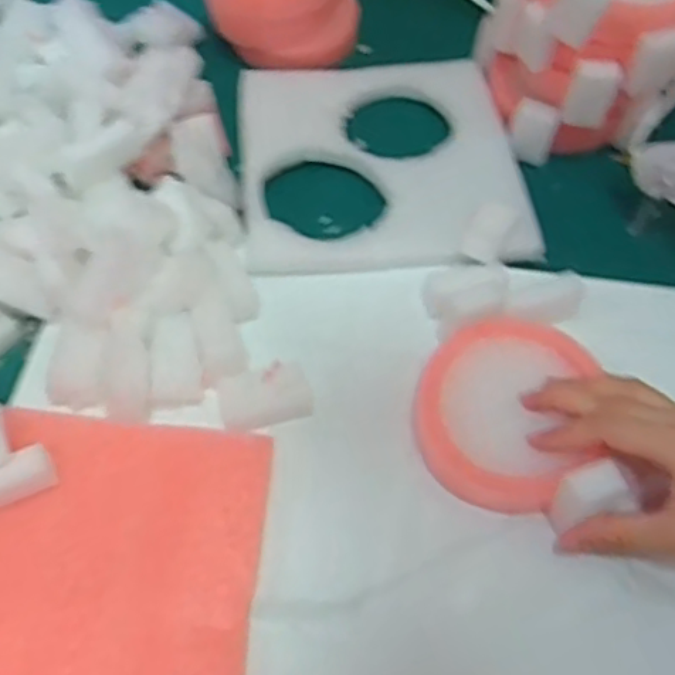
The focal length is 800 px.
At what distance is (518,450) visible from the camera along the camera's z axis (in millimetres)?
410

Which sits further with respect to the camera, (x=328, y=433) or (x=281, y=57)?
(x=281, y=57)

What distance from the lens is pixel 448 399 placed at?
0.423 metres

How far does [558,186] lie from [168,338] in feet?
0.926

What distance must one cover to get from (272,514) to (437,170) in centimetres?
24.2

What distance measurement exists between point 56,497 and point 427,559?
185mm

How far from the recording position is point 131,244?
16.93 inches

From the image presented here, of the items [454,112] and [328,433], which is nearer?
[328,433]

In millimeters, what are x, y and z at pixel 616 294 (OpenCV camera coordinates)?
(160, -27, 468)

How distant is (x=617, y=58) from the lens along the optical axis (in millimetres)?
478

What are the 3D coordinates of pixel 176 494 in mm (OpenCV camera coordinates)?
(-80, 75, 399)

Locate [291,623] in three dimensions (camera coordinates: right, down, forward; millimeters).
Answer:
(-23, 131, 389)

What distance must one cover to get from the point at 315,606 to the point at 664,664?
16.0 cm

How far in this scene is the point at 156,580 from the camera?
382 millimetres

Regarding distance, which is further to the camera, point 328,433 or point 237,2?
point 237,2

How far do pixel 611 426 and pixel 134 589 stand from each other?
23.5 centimetres

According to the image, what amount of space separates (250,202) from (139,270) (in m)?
0.098

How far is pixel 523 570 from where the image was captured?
0.406 metres

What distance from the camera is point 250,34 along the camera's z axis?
1.831 feet

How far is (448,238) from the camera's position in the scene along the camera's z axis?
471 mm

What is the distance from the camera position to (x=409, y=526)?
41.7 cm
